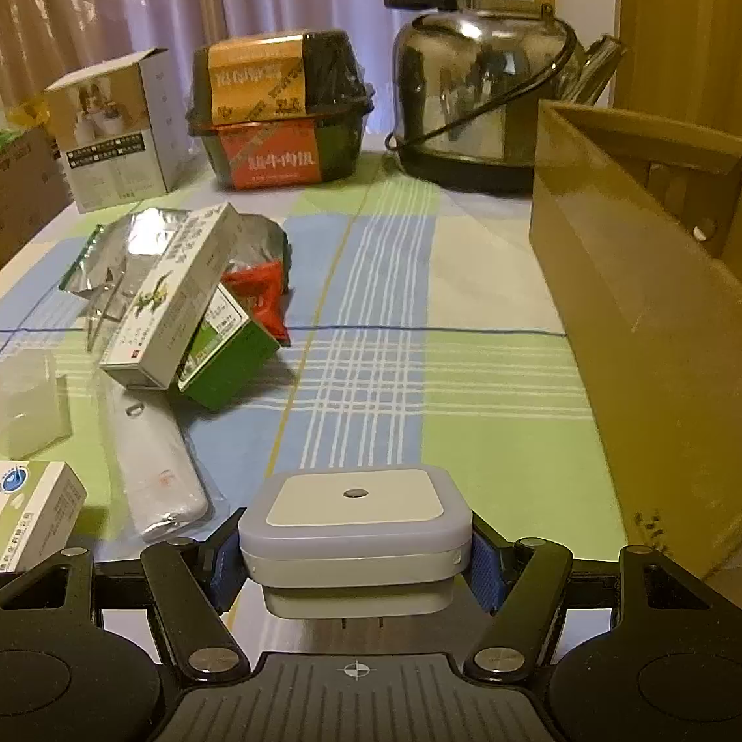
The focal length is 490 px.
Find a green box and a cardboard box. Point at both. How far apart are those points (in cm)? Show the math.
Green box: pixel (228, 350), depth ~ 25.4 cm
Cardboard box: pixel (116, 114), depth ~ 43.9 cm
Difference across the image ~ 36.9 cm
Depth difference = 43.9 - 25.4 = 18.5 cm
Distance = sqrt(difference across the image**2 + depth difference**2) = sqrt(36.9**2 + 18.5**2) = 41.3 cm
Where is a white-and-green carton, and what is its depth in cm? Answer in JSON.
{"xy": [11, 514], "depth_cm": 17.9}
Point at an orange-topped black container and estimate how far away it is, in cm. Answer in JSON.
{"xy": [279, 112], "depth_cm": 41.3}
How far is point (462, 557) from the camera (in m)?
0.102
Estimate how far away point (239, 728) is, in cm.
4.5
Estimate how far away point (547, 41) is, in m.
0.341
